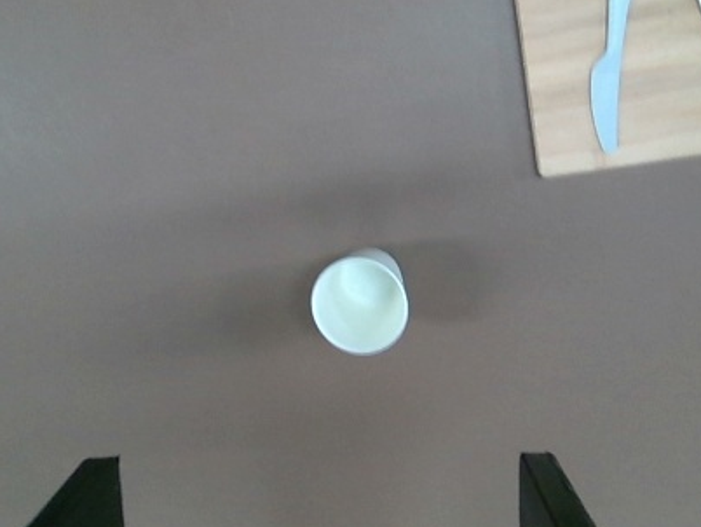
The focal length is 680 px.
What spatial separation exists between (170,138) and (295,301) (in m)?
0.186

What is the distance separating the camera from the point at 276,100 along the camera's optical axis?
0.583 metres

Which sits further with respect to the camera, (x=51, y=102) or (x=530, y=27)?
(x=51, y=102)

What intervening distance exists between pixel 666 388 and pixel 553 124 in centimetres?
25.8

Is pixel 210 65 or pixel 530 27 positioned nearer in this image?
pixel 530 27

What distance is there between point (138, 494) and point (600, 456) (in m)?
0.455

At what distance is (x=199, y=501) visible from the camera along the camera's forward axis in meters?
0.695

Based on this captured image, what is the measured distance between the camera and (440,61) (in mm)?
557

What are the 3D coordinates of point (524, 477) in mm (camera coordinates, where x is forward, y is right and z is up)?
(152, 38, -47)

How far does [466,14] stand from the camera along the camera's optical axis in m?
0.545

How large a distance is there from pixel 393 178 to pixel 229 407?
0.273 metres

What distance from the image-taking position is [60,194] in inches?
24.89

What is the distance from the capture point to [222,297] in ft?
2.089

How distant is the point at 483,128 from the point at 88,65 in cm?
35.6

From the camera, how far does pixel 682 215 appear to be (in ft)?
1.842

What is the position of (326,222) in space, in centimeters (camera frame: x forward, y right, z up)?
(60.5, -2.1, 3.7)

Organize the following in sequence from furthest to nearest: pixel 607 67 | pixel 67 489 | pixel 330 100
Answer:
pixel 330 100 → pixel 607 67 → pixel 67 489

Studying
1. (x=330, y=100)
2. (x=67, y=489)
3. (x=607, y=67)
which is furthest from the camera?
(x=330, y=100)

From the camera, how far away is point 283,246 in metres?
0.617

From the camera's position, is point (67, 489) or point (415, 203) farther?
point (415, 203)

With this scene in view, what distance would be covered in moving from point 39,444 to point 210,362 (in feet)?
0.689

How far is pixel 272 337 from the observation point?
640 mm

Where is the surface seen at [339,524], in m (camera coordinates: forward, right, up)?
(0.680, -0.011, -0.255)
